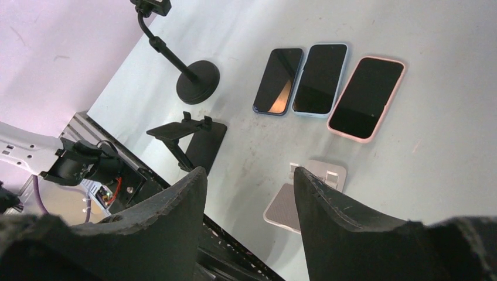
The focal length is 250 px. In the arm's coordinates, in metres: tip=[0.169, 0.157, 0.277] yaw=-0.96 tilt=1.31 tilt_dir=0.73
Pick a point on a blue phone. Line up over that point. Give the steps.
Blue phone: at (273, 96)
Where the gripper would land: (326, 217)
Error right in the image ≈ -0.073 m
Error up in the image ≈ 0.227 m
Image right, in the arm's axes = (cos(yaw), sin(yaw)) = (cos(-0.96), sin(-0.96)) = (0.574, -0.819)
Image up, in the arm's axes = (-sin(yaw), cos(yaw)) = (0.819, 0.574)
Move = error right · image right + error up · image up = -0.073 · (0.574, -0.819) + 0.227 · (0.819, 0.574) = (0.144, 0.190) m
Target = tip + move = (0.169, 0.157) + (0.144, 0.190) = (0.313, 0.347) m
Distance to move = √(0.144² + 0.190²) = 0.238 m
Lined up before moving (within 0.02 m)? 0.238 ≥ 0.02, so no
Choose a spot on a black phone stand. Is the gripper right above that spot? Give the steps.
Black phone stand: at (207, 130)
Where the gripper would land: (326, 217)
Error right in the image ≈ -0.193 m
Error up in the image ≈ 0.163 m
Image right, in the arm's axes = (cos(yaw), sin(yaw)) = (cos(-0.96), sin(-0.96)) = (0.574, -0.819)
Image up, in the arm's axes = (-sin(yaw), cos(yaw)) = (0.819, 0.574)
Move = error right · image right + error up · image up = -0.193 · (0.574, -0.819) + 0.163 · (0.819, 0.574) = (0.023, 0.252) m
Target = tip + move = (0.169, 0.157) + (0.023, 0.252) = (0.192, 0.409) m
Distance to move = √(0.023² + 0.252²) = 0.253 m
Lined up (within 0.02 m)? 0.253 ≥ 0.02, so no
